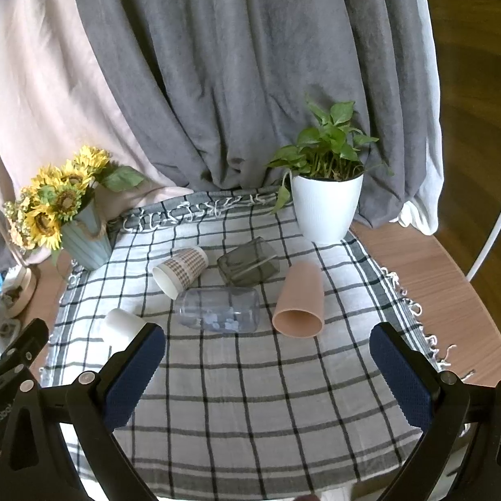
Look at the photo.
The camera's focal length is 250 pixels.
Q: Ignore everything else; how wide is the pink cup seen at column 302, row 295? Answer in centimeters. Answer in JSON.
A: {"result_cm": 6.6}
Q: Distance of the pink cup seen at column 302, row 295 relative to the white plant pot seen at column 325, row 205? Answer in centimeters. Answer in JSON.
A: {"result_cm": 17.4}
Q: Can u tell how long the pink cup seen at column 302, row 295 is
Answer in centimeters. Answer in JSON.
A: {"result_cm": 12.3}
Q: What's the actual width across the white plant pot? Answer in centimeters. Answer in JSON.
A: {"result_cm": 12.0}
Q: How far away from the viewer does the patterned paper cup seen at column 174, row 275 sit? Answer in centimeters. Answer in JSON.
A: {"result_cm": 40.3}
